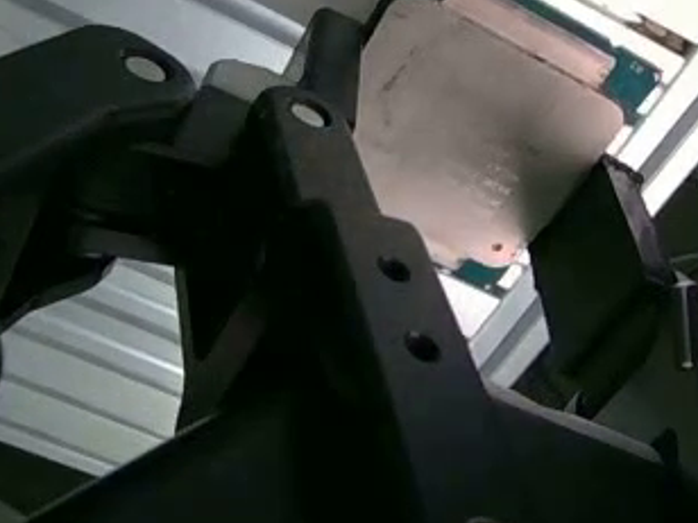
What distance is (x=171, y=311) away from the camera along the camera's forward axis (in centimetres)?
50.2

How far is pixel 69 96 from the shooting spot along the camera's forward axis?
0.096 metres

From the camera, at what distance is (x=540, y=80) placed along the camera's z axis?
0.139 meters

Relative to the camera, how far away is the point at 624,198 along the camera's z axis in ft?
0.465

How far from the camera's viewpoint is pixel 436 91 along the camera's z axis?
142 millimetres

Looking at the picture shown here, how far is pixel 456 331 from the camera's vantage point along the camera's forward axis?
3.36 inches

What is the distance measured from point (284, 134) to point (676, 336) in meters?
0.056

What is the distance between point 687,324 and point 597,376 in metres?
0.020

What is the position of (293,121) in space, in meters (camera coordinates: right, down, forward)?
(-0.007, -0.017, 0.107)

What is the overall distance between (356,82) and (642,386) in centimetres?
5.8

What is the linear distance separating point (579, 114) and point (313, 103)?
1.98 inches

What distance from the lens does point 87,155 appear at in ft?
0.324

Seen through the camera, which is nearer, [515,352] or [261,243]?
[261,243]

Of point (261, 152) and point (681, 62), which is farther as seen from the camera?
point (681, 62)

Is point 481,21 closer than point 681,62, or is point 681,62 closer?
point 481,21

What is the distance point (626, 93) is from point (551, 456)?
0.245 ft

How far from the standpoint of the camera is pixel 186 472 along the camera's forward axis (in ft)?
0.234

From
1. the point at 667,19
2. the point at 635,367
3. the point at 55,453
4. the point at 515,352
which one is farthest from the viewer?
the point at 55,453

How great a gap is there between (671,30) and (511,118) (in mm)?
266

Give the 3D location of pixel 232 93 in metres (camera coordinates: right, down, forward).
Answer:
(-0.016, -0.023, 0.120)

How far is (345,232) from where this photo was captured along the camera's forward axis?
0.090 metres

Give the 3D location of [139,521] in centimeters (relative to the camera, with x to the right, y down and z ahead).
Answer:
(-1.5, 1.8, 6.6)

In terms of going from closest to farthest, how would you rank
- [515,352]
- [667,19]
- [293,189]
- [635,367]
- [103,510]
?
[103,510] → [293,189] → [635,367] → [667,19] → [515,352]
